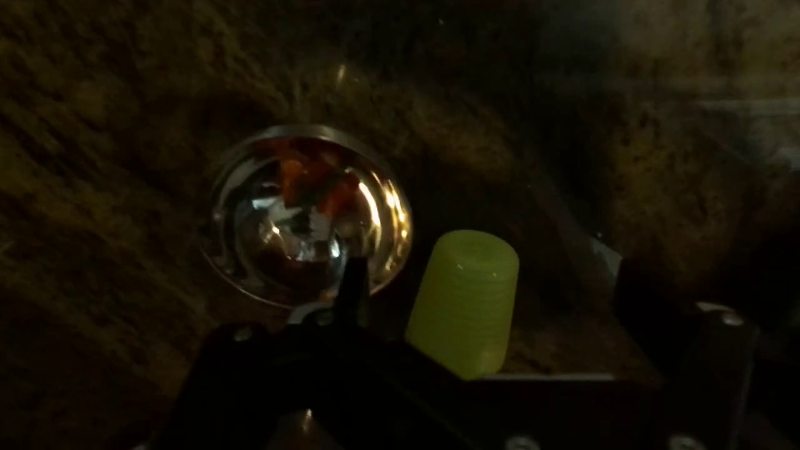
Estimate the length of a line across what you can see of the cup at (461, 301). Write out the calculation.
Real span ~ 6.5 cm
Edge pixels: (419, 289), (512, 316)
Span in pixels = sqrt((512 - 419)**2 + (316 - 289)**2) = 97 px
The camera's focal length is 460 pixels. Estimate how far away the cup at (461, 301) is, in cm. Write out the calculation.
Depth = focal length * real span / span in pixels = 460 * 6.5 / 97 = 30.8 cm
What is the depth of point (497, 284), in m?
0.289
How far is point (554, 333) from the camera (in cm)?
39.7
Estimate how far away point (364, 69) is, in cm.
26.6
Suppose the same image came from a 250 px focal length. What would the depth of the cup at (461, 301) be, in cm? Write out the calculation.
Depth = focal length * real span / span in pixels = 250 * 6.5 / 97 = 16.8 cm
